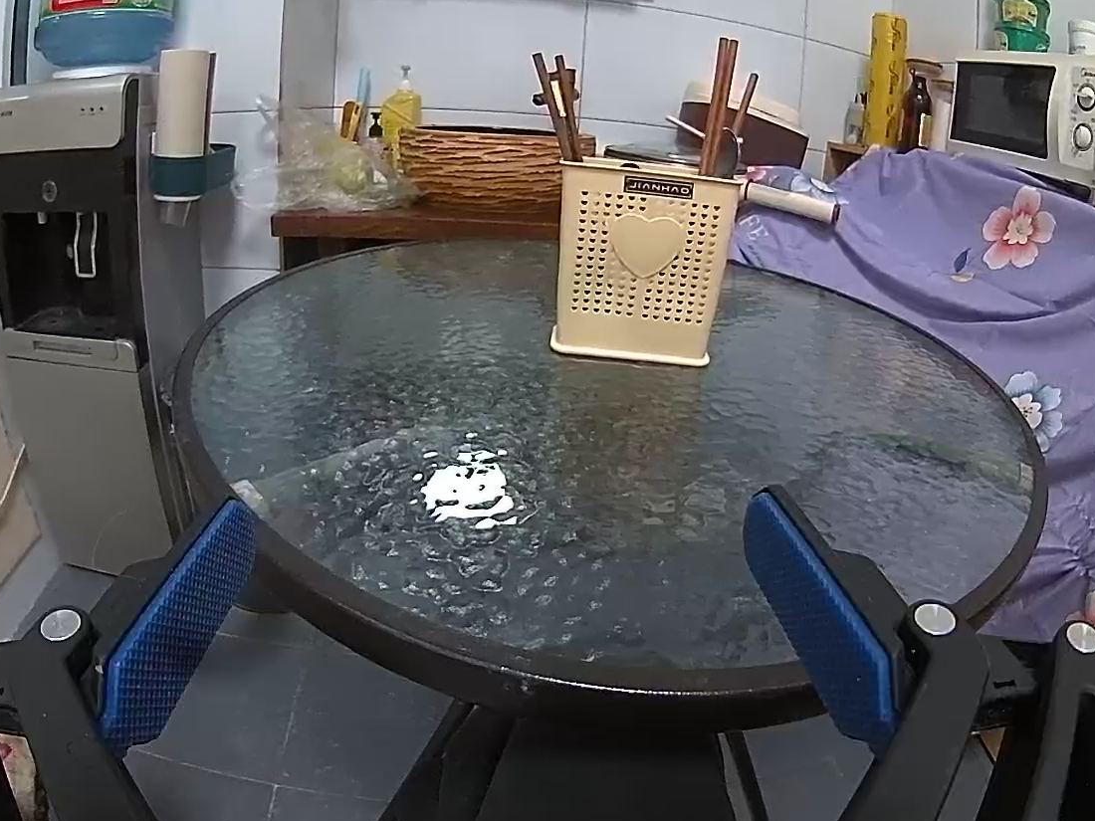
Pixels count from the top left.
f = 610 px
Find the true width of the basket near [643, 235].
About 0.130 m.
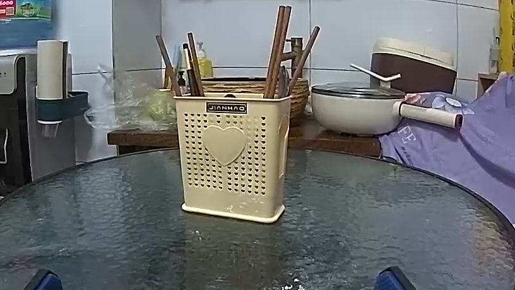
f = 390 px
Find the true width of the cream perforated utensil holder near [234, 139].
About 0.136 m.
